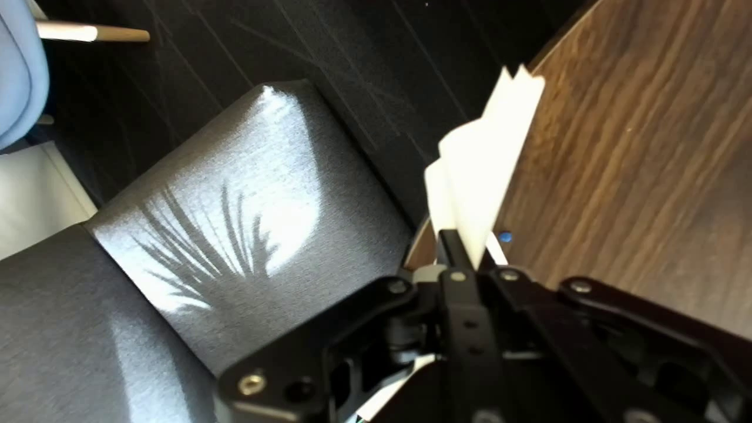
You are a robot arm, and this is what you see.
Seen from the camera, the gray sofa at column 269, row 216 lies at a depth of 955 millimetres.
